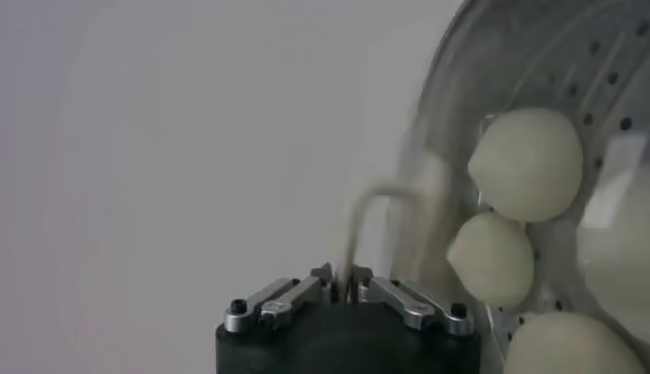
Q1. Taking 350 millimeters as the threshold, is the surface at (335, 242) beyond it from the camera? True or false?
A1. True

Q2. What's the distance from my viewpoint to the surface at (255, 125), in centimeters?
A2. 47.7 centimeters

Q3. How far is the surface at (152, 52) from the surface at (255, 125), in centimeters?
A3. 17.5 centimeters

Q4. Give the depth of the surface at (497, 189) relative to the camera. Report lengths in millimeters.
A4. 231 millimeters

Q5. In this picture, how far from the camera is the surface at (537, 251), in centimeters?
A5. 23.7 centimeters

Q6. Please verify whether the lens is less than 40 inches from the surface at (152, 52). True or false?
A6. True

